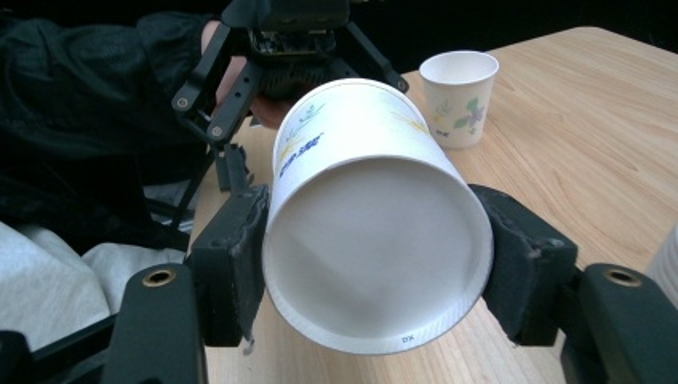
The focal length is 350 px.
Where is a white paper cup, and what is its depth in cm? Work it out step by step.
Location: (378, 240)
Endpoints: (267, 286), (450, 162)
Span in the image = sqrt((450 - 267)**2 + (286 - 162)**2) = 221 px
Actual span ~ 4.8 cm
Distance = focal length * actual span / span in the image = 350 * 4.8 / 221 = 7.6 cm
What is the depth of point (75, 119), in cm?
29.6
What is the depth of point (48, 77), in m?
0.276
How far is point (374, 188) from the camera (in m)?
0.072
